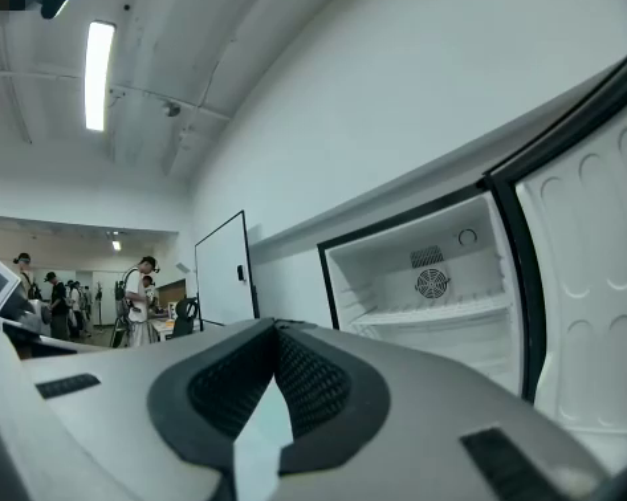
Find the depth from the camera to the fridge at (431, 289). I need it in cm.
54.0
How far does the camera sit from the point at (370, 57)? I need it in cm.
84.1
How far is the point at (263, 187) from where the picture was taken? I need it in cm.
150.9
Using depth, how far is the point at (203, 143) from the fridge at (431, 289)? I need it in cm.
296.8
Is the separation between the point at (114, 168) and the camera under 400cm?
Yep
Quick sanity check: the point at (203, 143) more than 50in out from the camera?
Yep
